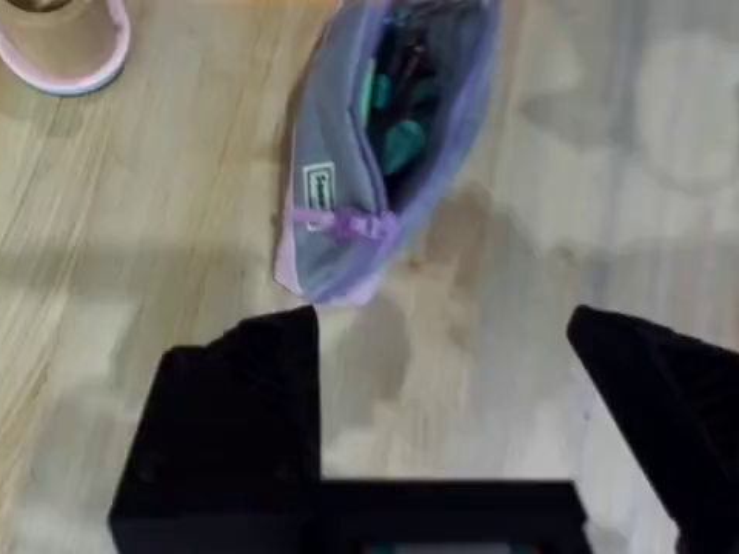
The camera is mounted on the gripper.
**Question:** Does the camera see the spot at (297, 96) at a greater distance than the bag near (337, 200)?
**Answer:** yes

